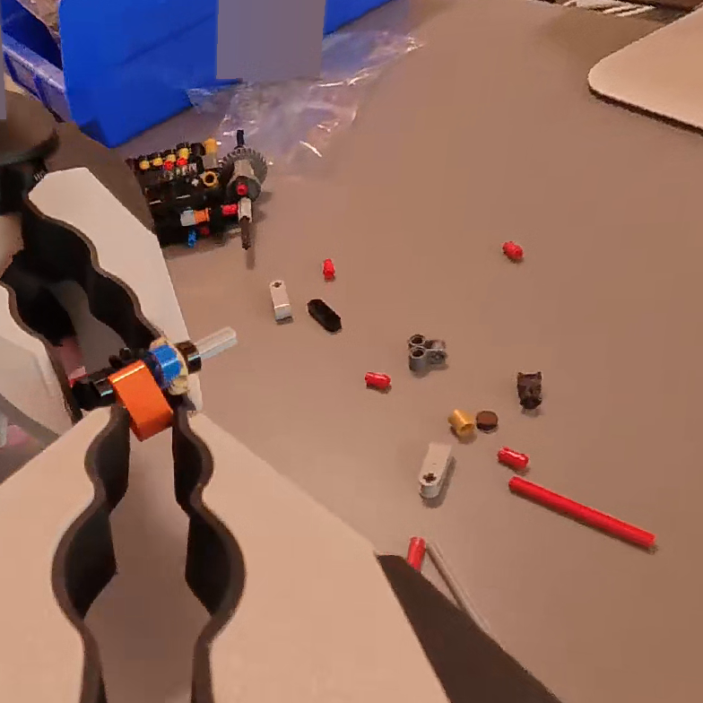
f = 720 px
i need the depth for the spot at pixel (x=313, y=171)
0.470 meters
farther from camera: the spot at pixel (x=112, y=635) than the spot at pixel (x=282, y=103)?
no
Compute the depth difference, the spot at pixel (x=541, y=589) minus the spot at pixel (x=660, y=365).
-0.072 meters
